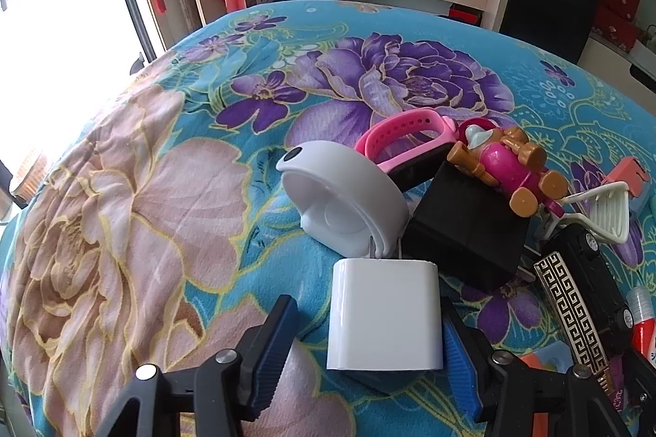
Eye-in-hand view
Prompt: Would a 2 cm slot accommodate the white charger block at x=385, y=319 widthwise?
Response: Nope.

